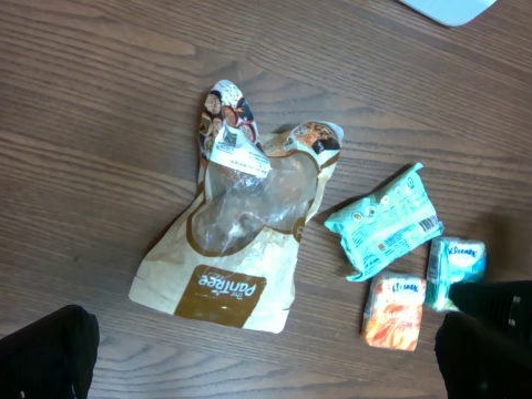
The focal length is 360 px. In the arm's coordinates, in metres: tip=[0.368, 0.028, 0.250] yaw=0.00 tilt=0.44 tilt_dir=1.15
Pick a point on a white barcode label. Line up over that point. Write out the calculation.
White barcode label: pixel (234, 153)
Going straight down, the gripper lands at: (214, 225)
Gap right in the picture: about 0.015 m
Gap up in the picture: about 0.061 m
Picture right, in the arm's axes = (cos(yaw), sin(yaw)) = (cos(0.00), sin(0.00)) = (1.000, 0.000)
Picture up, in the arm's axes = (-sin(yaw), cos(yaw)) = (0.000, 1.000)
Move = gap right * picture right + gap up * picture up = 0.015 * (1.000, 0.000) + 0.061 * (0.000, 1.000) = (0.015, 0.061) m
New position = tip + move = (0.368, 0.028) + (0.015, 0.061) = (0.383, 0.089) m
Length of the move = sqrt(0.015^2 + 0.061^2) = 0.063 m
Lined up already (within 0.02 m)? 0.063 >= 0.02, so no
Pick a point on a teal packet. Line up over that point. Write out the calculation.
Teal packet: pixel (387, 223)
Going straight down, the gripper lands at: (214, 225)
Gap right in the picture: about 0.168 m
Gap up in the picture: about -0.001 m
Picture right, in the arm's axes = (cos(yaw), sin(yaw)) = (cos(0.00), sin(0.00)) = (1.000, 0.000)
Picture up, in the arm's axes = (-sin(yaw), cos(yaw)) = (0.000, 1.000)
Move = gap right * picture right + gap up * picture up = 0.168 * (1.000, 0.000) + (-0.001) * (0.000, 1.000) = (0.168, -0.001) m
New position = tip + move = (0.368, 0.028) + (0.168, -0.001) = (0.536, 0.027) m
Length of the move = sqrt(0.168^2 + (-0.001)^2) = 0.168 m
Lined up already (within 0.02 m)? 0.168 >= 0.02, so no
